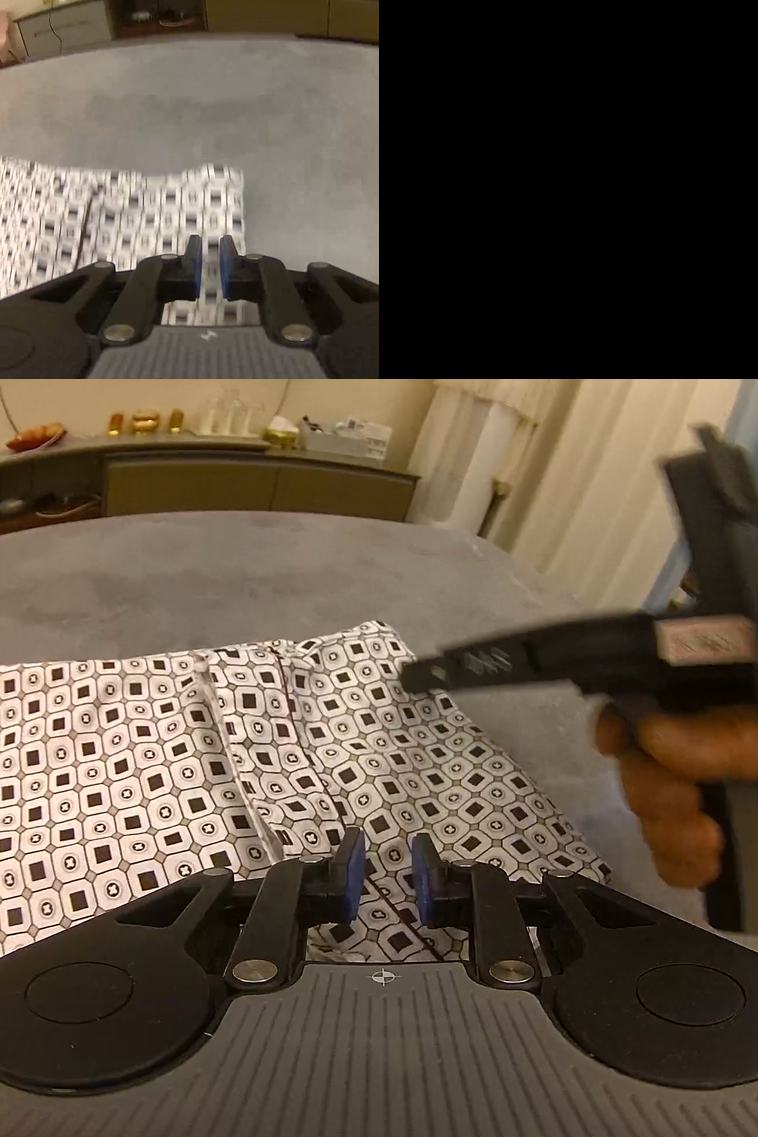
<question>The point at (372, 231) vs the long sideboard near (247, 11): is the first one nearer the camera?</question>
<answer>yes</answer>
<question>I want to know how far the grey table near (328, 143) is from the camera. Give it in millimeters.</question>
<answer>~269 mm</answer>
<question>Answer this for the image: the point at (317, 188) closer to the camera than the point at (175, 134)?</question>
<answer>yes</answer>
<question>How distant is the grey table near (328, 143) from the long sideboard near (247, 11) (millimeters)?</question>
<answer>~1182 mm</answer>
